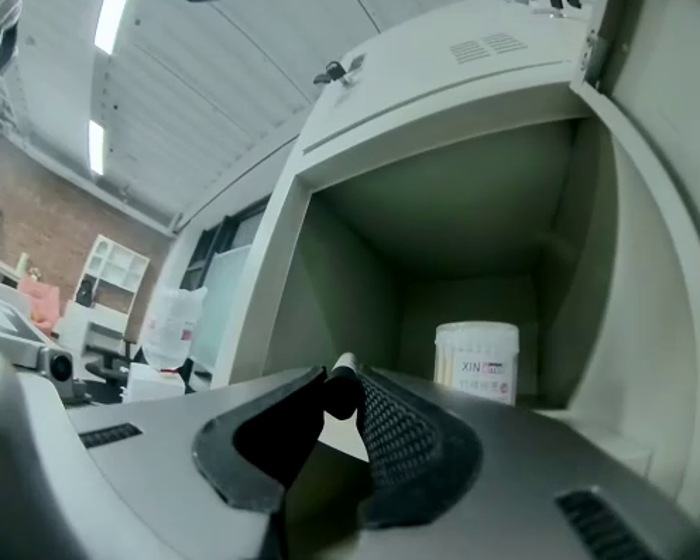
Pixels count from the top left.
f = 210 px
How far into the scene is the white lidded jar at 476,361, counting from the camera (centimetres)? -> 11.0
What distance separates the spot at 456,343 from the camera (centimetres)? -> 12.3
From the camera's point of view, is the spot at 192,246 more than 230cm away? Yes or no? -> Yes.
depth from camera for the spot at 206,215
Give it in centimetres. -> 285.9
